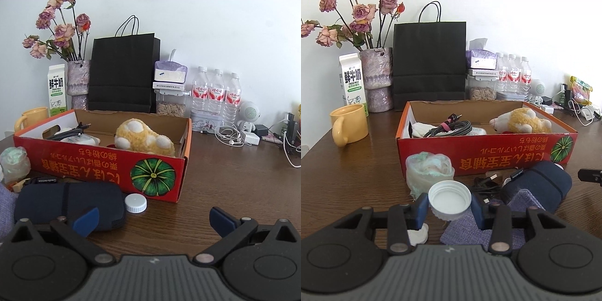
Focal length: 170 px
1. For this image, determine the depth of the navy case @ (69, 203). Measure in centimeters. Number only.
17.2
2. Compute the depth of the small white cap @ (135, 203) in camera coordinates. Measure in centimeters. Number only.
21.4
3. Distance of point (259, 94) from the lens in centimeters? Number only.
56.7
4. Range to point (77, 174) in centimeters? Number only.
25.1
